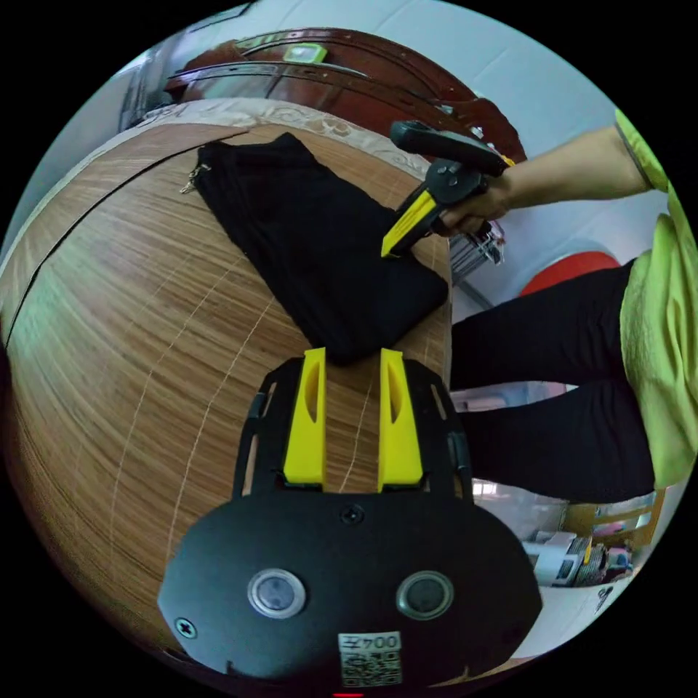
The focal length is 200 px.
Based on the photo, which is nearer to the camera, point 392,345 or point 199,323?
point 199,323

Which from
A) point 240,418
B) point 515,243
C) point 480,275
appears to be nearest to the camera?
point 240,418

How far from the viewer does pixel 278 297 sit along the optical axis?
221mm

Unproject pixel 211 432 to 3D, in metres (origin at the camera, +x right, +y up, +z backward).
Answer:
(-0.125, -0.069, -0.152)

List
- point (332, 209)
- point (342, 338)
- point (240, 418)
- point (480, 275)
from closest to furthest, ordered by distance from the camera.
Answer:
point (240, 418) < point (342, 338) < point (332, 209) < point (480, 275)

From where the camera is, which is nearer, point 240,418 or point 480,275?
point 240,418

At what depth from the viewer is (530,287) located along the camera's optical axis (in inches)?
48.00

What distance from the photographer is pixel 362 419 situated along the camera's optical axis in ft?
0.70

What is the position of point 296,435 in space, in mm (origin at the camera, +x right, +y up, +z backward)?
(-21, -31, -74)

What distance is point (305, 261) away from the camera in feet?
0.80

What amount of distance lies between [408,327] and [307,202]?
0.888ft

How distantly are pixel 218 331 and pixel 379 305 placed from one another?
0.20 metres

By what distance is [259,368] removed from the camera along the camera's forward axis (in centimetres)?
19.3

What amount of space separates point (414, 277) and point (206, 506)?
388 mm

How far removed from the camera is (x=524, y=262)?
43.90 inches

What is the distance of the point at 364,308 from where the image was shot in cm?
25.4

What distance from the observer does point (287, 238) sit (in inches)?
9.61

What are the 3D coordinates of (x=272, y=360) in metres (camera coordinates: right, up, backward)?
(-0.081, -0.005, -0.200)

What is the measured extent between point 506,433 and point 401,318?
0.811 ft

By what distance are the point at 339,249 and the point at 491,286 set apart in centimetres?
173.7

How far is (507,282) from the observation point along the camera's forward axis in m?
1.33

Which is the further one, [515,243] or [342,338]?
[515,243]

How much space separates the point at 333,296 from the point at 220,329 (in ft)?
0.44
